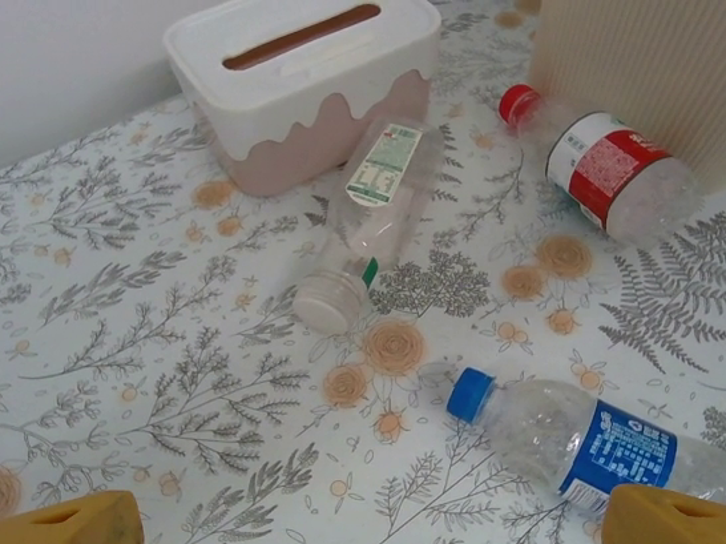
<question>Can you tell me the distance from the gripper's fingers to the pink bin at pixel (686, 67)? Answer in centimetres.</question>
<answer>~37.3cm</answer>
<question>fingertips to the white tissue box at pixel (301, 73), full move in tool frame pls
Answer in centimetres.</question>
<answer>left: 4.7cm, up: 7.1cm, forward: 32.7cm</answer>
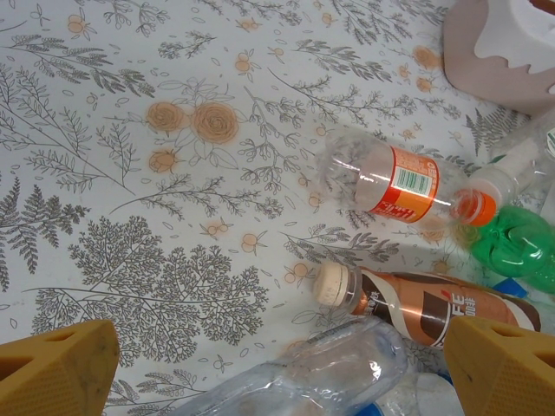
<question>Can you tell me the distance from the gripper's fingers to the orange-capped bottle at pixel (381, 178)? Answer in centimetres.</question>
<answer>~19.3cm</answer>
